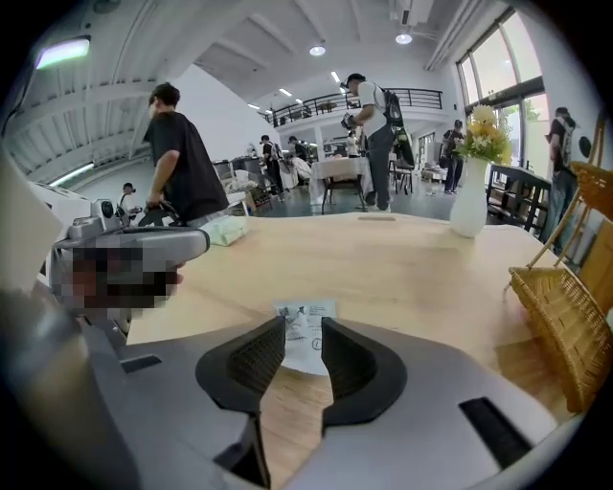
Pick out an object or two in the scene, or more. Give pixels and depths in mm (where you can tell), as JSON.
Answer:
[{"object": "packet", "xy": [307, 318], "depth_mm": 169}, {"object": "white vase", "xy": [468, 208]}]

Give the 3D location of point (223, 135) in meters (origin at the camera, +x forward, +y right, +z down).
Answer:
(2.289, -1.631, -2.246)

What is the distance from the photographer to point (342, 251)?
0.996 ft

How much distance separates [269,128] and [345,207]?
3.908 m

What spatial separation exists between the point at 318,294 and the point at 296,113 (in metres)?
6.963

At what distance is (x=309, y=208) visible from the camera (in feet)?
7.173

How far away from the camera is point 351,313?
175 millimetres

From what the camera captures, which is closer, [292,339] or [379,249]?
[292,339]

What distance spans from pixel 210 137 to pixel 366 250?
3210 mm

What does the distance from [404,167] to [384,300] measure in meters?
3.073

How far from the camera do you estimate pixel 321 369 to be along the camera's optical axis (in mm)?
115

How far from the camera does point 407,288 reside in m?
0.188

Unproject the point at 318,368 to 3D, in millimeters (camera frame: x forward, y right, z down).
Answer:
(116, 14, 120)

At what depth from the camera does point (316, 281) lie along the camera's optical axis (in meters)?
0.237

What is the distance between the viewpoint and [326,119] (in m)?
4.394

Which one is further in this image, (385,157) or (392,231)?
(385,157)

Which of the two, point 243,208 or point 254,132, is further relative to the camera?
point 254,132

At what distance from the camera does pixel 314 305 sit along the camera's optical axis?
0.605ft
